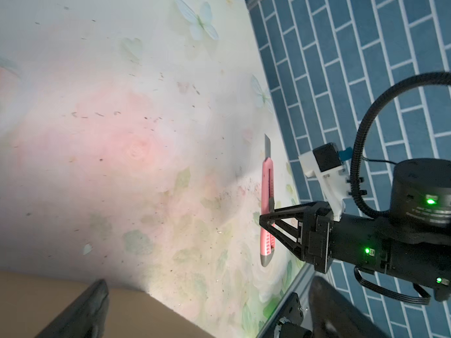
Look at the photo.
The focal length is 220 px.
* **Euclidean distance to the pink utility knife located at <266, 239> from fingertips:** 27 cm
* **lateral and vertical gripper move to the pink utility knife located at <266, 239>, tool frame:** 9 cm right; 16 cm down
